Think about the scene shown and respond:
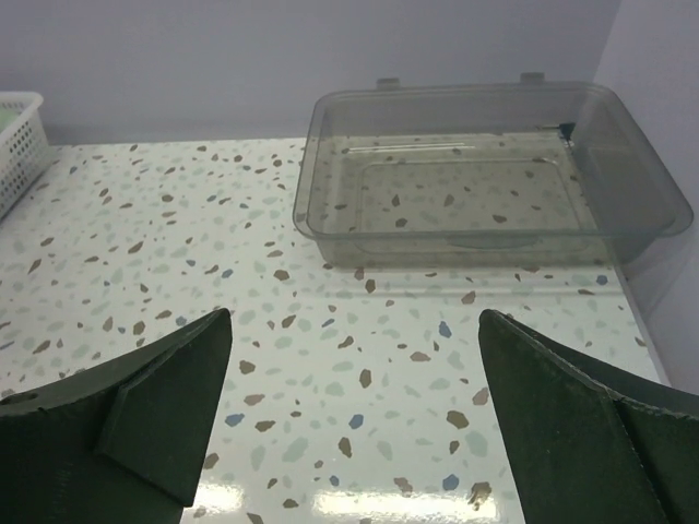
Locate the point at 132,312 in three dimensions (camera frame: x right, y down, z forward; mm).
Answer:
(-272, 53, 515)

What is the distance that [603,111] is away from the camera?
588mm

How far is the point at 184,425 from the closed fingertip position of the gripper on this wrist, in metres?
0.06

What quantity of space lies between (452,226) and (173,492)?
510mm

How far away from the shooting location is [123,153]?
736 mm

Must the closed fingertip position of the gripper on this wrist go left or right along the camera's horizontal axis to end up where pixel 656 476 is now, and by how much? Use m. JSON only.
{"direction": "right", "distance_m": 0.045}

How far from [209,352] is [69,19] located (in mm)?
752

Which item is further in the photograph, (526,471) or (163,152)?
(163,152)

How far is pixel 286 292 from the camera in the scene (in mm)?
521

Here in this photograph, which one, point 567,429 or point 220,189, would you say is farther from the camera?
point 220,189

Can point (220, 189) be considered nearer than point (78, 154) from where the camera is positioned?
Yes

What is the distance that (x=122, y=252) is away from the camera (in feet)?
1.91

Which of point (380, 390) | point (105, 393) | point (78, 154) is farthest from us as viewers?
point (78, 154)

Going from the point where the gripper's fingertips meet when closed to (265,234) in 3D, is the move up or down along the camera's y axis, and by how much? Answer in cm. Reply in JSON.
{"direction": "up", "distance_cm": 6.5}

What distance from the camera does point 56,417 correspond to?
0.06m

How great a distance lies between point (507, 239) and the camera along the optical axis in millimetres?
444

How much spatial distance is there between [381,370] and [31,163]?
650 millimetres

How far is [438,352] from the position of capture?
0.46 m

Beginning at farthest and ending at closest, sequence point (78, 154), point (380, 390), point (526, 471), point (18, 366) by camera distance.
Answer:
1. point (78, 154)
2. point (18, 366)
3. point (380, 390)
4. point (526, 471)

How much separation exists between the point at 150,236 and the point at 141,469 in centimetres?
57.5

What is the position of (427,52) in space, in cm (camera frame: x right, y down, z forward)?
(10.5, -32.6, 64.4)

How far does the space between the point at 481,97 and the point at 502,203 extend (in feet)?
0.57

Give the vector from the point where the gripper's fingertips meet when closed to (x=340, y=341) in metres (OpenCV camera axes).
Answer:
(-0.018, 0.062, 0.323)

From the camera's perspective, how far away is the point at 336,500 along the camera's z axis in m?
0.37

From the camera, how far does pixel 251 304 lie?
512 millimetres

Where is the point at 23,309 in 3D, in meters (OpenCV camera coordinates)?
(-0.419, 0.051, 0.530)

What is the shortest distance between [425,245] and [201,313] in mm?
274
